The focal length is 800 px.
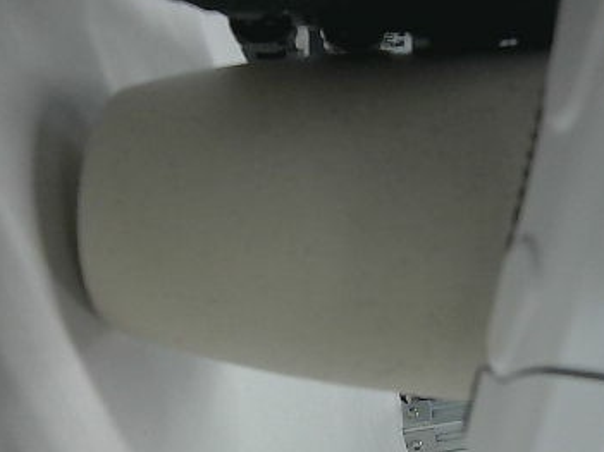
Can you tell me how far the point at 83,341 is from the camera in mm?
164

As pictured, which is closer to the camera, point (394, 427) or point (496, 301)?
point (496, 301)

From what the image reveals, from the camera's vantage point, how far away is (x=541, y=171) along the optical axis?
0.257 feet

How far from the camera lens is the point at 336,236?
0.394ft

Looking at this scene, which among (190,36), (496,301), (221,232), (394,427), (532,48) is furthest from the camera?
(394,427)

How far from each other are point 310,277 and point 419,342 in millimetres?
19

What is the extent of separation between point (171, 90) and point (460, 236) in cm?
6.7

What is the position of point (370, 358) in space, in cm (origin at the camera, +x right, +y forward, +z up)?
(1.1, 12.5, -2.1)

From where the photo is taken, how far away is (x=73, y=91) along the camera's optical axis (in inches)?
7.15

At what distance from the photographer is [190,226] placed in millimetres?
137

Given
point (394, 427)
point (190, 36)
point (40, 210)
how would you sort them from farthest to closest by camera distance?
point (394, 427) > point (190, 36) > point (40, 210)

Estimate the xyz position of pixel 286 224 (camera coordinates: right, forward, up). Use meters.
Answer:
(-0.002, 0.125, 0.000)

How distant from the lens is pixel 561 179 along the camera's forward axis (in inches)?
2.99

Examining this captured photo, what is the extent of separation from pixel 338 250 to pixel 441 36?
35 mm

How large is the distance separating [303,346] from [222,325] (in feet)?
0.055

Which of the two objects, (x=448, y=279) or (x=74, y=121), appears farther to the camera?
(x=74, y=121)

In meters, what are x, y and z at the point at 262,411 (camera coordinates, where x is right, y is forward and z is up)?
(-0.013, 0.275, -0.064)

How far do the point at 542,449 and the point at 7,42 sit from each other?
0.412 feet

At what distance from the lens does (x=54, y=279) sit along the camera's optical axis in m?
0.158

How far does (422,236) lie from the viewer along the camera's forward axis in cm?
11.3

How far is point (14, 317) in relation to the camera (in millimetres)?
142

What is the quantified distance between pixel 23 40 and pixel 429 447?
21.44 inches
